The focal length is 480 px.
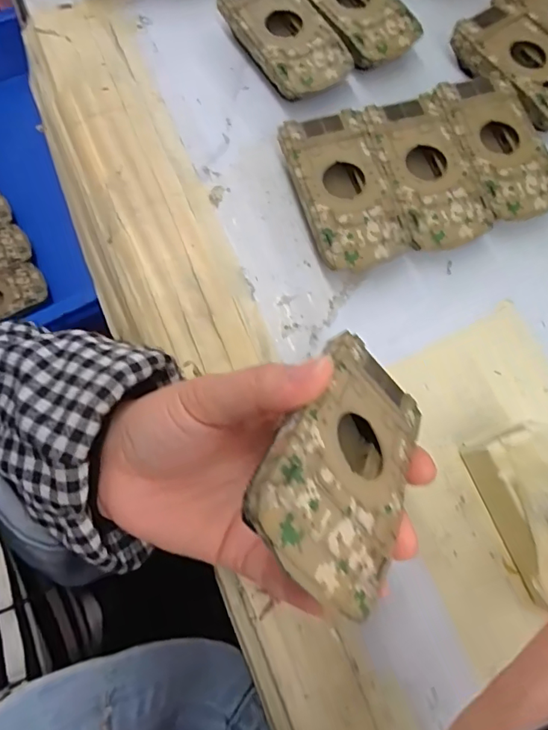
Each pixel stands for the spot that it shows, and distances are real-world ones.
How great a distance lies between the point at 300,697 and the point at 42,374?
0.586ft

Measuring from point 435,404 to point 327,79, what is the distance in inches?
8.19

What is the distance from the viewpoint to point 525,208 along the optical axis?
0.27 m

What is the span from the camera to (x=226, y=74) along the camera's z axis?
11.99 inches

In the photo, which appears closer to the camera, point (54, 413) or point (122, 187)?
point (54, 413)

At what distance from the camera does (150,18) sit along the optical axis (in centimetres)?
32.2

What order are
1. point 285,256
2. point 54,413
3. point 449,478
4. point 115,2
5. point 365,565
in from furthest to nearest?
1. point 115,2
2. point 285,256
3. point 449,478
4. point 54,413
5. point 365,565

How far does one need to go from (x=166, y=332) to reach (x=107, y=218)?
7.8 centimetres

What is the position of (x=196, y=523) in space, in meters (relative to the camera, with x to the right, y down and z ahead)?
(-0.032, 0.065, 0.211)

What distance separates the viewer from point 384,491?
0.557ft

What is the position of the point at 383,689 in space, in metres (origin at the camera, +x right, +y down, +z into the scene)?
(0.048, 0.140, 0.223)

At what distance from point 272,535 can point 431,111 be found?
0.26 metres

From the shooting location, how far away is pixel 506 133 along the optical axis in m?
0.28

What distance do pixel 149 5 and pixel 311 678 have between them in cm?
41.8

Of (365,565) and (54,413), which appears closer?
(365,565)

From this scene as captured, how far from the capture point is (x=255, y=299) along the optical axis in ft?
0.89

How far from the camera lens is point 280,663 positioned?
0.733 ft

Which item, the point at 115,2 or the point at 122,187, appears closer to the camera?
the point at 122,187

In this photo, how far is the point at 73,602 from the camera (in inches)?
11.83

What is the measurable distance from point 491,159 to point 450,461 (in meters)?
0.17

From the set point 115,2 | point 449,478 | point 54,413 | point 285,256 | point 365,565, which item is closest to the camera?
point 365,565

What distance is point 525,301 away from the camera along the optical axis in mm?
274

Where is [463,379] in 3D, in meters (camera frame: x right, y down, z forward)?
(0.101, 0.007, 0.256)
